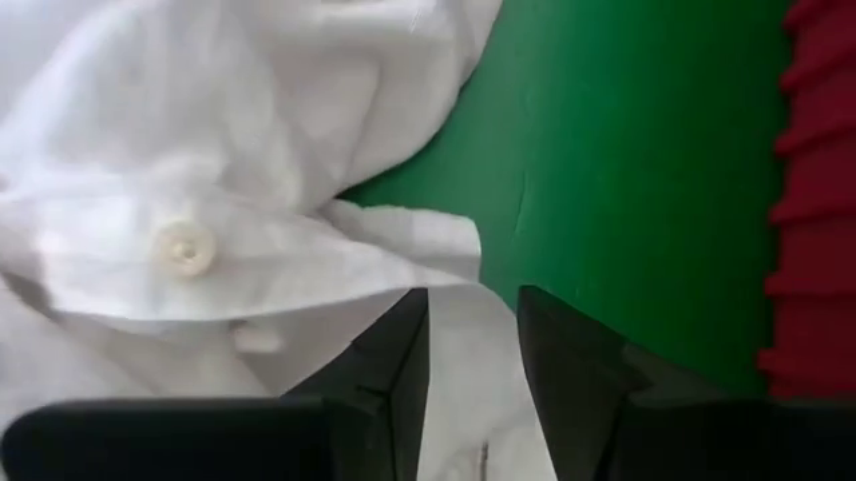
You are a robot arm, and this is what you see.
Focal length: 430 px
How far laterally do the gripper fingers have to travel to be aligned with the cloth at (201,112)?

Just about 81 mm left.

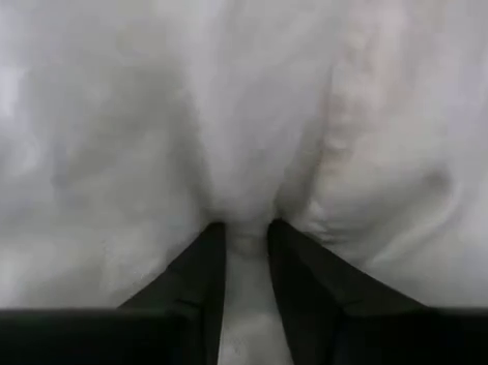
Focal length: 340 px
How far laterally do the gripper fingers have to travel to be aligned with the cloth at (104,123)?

Just about 44 mm left.

